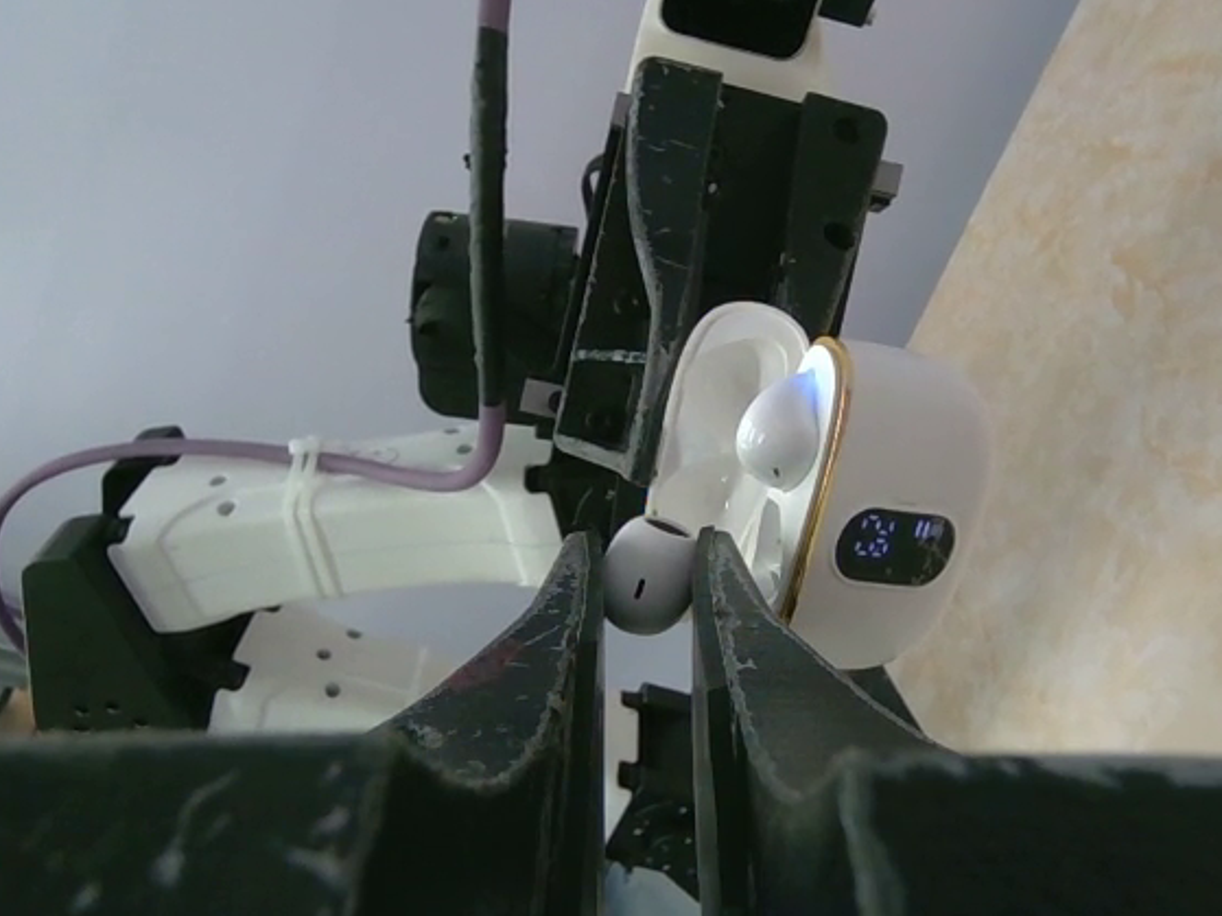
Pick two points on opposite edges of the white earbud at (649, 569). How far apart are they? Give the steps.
True span: about 1.8 cm
Opposite edges: (649, 517), (649, 635)
Apparent span = 635 - 517 = 118 px
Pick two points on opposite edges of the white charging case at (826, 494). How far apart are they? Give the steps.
True span: about 5.2 cm
Opposite edges: (661, 441), (963, 538)
Apparent span = sqrt((963 - 661)^2 + (538 - 441)^2) = 317 px
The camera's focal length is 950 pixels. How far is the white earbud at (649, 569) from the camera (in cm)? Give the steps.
Depth = focal length * true span / apparent span = 950 * 1.8 / 118 = 14.5 cm
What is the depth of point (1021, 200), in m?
0.619
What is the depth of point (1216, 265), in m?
0.430
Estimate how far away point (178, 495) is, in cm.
37.8
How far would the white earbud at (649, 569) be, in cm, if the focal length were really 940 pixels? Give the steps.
Depth = focal length * true span / apparent span = 940 * 1.8 / 118 = 14.3 cm
